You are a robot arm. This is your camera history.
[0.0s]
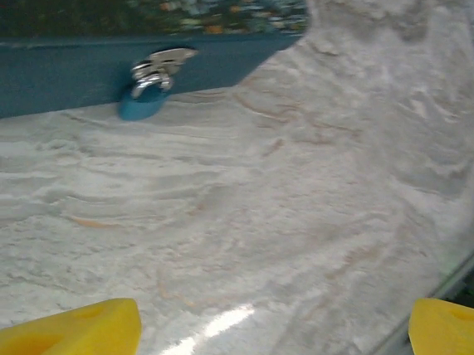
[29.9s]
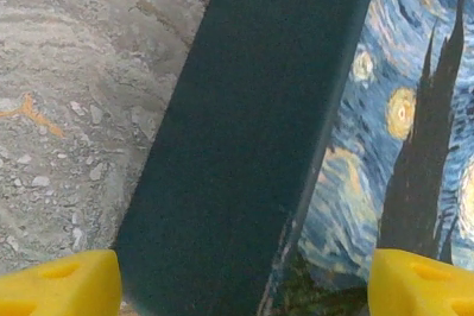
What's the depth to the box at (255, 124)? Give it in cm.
11

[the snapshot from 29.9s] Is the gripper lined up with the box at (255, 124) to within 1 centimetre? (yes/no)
no

